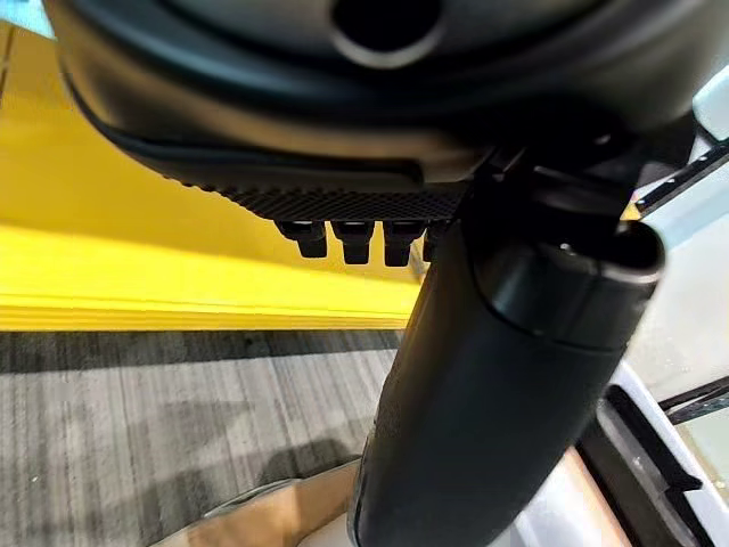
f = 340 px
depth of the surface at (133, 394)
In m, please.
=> It's 0.44 m away.
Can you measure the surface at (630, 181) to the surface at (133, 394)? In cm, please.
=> It comes to 54 cm.
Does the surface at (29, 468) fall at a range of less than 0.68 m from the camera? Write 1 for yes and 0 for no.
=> 1
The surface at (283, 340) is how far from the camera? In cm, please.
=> It's about 62 cm away.
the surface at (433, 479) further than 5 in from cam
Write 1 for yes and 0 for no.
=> 0
